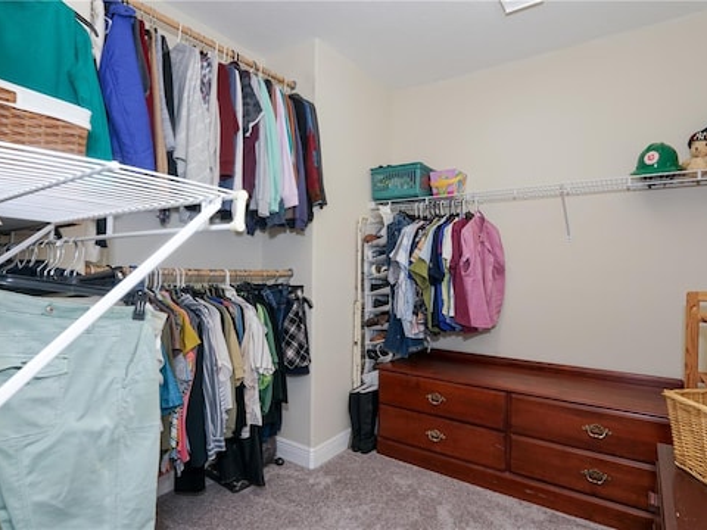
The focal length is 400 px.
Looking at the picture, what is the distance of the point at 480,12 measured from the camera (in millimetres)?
2054

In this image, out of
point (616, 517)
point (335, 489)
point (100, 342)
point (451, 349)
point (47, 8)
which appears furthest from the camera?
point (451, 349)

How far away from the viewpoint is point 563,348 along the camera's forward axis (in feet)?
7.55

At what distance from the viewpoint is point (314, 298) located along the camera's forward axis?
93.5 inches

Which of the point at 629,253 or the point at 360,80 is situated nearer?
the point at 629,253

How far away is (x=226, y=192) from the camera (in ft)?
2.68

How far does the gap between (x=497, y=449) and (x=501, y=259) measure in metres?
1.12

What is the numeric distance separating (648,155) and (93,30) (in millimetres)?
2406

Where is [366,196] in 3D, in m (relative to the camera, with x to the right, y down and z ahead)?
(0.10, -0.47, 2.77)

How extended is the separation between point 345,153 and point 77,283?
1.85 m

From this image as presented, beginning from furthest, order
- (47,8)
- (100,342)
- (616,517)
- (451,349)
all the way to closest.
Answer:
1. (451,349)
2. (616,517)
3. (47,8)
4. (100,342)

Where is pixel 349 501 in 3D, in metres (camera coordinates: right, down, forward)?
(-0.01, 1.16, 1.97)

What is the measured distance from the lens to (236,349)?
190 cm

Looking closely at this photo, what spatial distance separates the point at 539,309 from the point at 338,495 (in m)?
1.56

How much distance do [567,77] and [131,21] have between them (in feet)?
7.44

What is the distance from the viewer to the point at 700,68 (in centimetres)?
191

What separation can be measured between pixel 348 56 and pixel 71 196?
2.06 meters

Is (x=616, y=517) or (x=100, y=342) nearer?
(x=100, y=342)

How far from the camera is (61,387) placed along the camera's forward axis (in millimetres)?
857

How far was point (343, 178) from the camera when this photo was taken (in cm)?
258

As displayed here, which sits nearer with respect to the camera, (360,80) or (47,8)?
(47,8)

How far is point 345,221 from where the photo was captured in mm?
2595

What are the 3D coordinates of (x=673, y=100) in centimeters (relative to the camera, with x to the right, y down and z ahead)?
(173, -89, 199)
